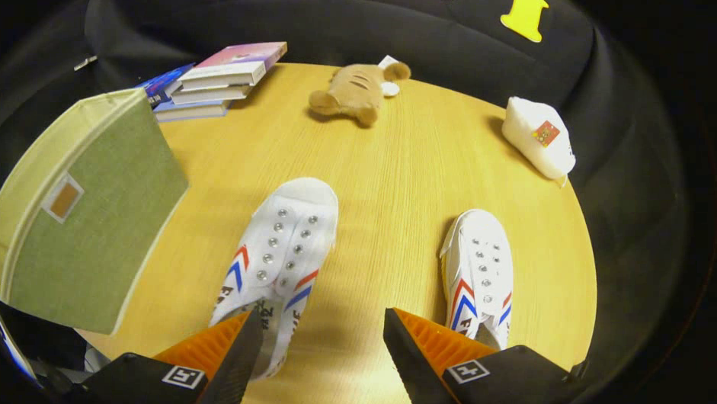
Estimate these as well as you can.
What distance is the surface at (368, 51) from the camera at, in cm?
About 57.7 cm.
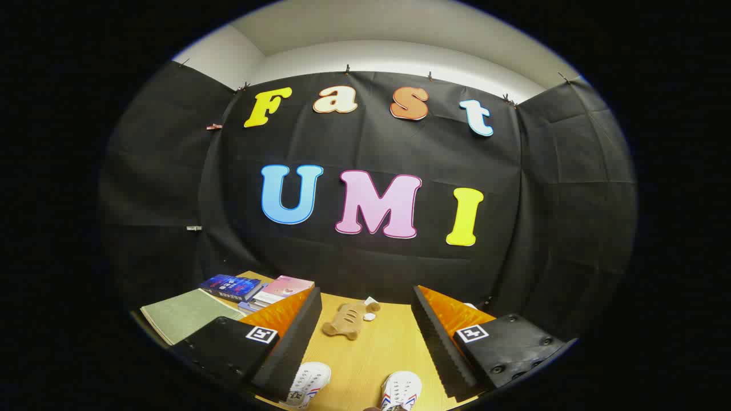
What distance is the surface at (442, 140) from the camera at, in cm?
About 81.9 cm.
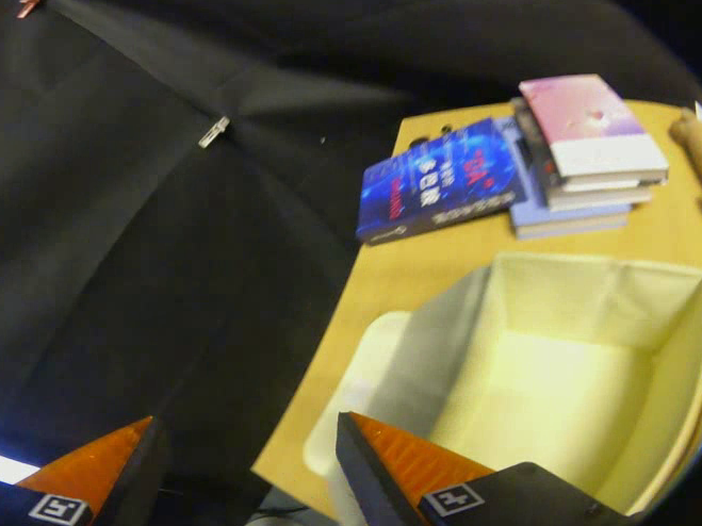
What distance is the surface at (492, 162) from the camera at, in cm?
About 46.5 cm.
